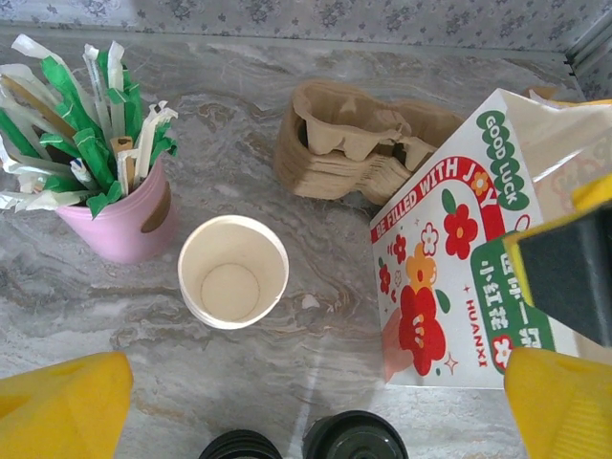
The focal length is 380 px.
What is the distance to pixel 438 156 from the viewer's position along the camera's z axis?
1.155ft

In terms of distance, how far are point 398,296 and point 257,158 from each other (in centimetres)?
26.3

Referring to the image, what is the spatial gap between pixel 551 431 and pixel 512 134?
0.777 ft

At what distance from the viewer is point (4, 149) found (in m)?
0.241

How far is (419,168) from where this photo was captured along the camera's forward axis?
0.408 m

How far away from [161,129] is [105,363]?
0.753ft

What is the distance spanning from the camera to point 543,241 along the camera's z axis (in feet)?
0.537

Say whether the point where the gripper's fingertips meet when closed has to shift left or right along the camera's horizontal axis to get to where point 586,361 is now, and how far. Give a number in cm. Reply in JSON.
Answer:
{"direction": "right", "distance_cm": 5.9}

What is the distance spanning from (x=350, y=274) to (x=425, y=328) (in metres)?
0.142

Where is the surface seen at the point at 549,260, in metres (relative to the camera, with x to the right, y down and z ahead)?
(0.106, 0.014, 0.165)

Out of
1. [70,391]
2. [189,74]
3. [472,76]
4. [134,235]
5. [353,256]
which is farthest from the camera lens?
[472,76]

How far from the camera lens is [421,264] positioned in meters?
0.375

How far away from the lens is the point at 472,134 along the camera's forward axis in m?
0.305

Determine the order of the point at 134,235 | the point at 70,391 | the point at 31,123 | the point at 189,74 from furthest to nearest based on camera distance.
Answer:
the point at 189,74
the point at 134,235
the point at 31,123
the point at 70,391

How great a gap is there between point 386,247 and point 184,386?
28.1cm

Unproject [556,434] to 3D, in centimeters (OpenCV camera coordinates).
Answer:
(5.0, 4.2, 7.6)

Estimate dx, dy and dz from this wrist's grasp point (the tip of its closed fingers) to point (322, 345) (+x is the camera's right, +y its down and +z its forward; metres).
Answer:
(0.013, 0.103, 0.355)

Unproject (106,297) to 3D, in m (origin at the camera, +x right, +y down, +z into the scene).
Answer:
(-0.229, 0.076, 0.418)

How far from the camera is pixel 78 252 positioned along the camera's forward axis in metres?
0.428

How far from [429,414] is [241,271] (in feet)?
0.927

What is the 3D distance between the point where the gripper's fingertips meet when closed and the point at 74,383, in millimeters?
52

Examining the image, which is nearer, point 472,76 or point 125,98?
point 125,98

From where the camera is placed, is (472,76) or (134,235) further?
(472,76)

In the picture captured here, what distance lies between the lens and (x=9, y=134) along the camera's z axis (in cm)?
27.3

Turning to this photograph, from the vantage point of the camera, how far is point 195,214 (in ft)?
1.551

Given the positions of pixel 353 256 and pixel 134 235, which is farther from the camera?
pixel 353 256

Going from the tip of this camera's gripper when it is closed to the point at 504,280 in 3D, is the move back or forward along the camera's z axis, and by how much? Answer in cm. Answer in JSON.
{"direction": "forward", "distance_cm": 17.2}
